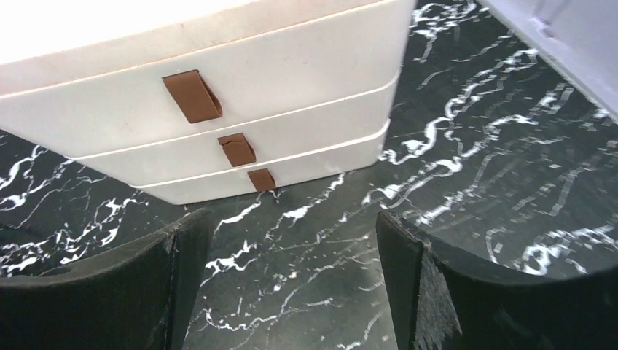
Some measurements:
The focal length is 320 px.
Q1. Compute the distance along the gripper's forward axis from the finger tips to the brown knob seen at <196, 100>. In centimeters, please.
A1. 7 centimeters

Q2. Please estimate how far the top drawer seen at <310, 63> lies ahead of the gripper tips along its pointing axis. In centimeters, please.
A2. 8 centimeters

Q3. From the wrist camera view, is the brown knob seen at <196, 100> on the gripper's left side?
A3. yes

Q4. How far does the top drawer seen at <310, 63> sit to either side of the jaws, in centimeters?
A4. right: 1 centimeter

